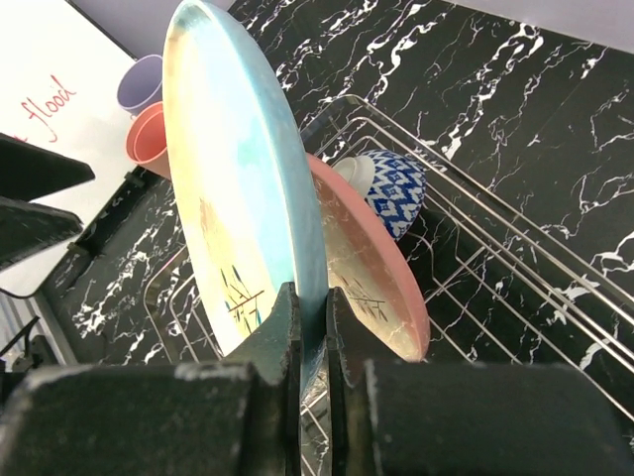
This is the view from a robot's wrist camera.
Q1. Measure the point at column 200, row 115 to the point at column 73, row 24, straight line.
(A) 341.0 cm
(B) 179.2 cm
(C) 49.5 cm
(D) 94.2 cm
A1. (C) 49.5 cm

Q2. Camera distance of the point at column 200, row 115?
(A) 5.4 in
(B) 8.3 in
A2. (B) 8.3 in

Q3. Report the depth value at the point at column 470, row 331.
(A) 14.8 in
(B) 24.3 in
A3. (A) 14.8 in

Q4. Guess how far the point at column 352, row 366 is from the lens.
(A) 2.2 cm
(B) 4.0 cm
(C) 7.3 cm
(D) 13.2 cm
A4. (C) 7.3 cm

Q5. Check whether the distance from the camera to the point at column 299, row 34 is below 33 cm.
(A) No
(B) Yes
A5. (A) No

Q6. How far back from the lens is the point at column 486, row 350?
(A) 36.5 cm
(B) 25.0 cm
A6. (A) 36.5 cm

